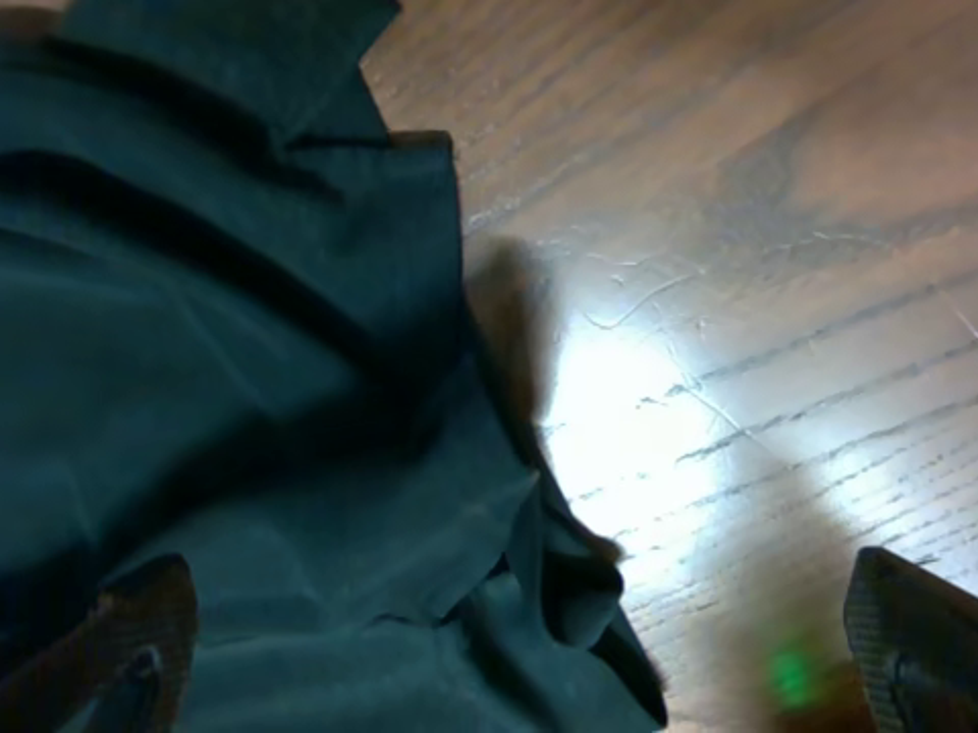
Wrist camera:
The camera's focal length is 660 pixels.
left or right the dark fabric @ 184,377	left
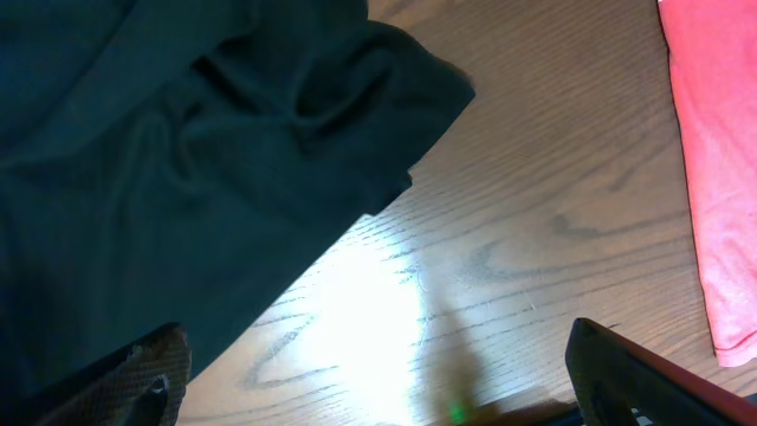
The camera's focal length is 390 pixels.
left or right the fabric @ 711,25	right
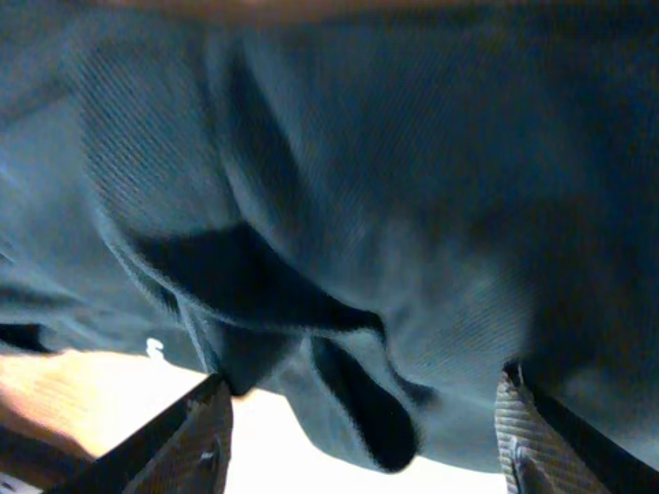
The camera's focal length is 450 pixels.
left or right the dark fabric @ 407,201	right
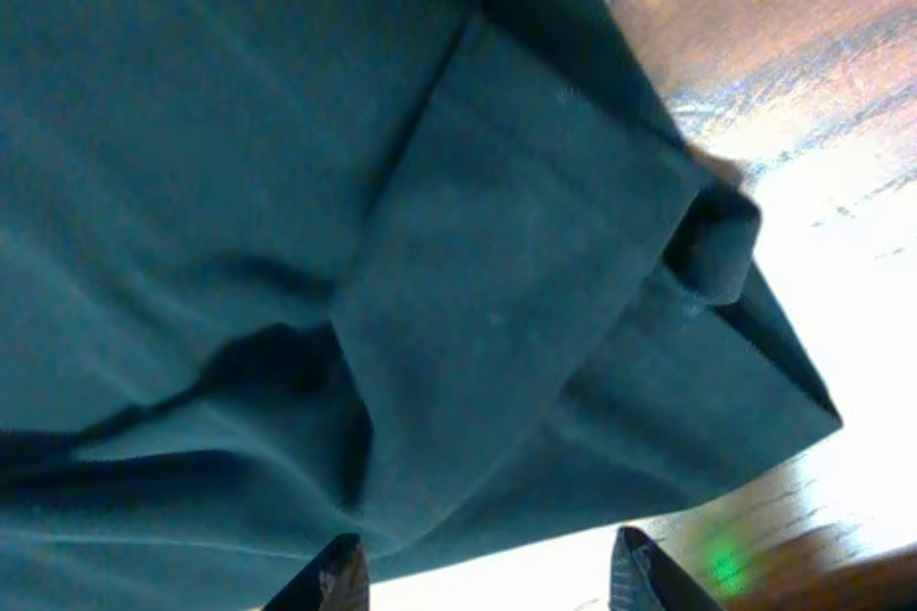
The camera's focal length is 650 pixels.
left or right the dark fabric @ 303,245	left
